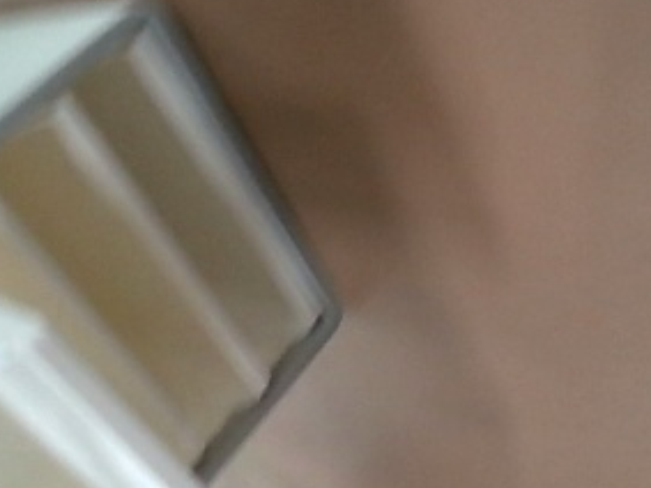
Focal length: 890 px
Question: Estimate the distance from the camera to point (633, 58). Give it in cm.
Answer: 34.3

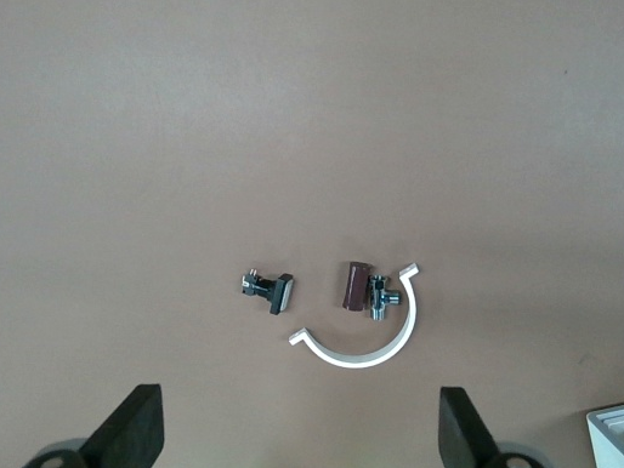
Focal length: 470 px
Question: Estimate the distance from the camera to point (548, 132). Give it in cm.
Answer: 58.3

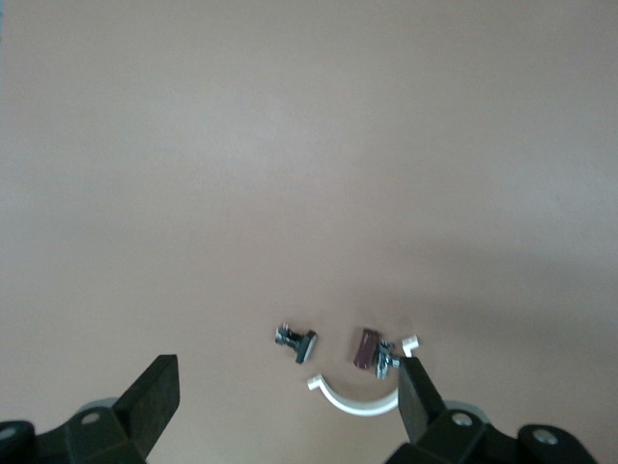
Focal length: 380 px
Question: Estimate the distance from the camera to point (277, 246). Give it in cm.
Answer: 62.4

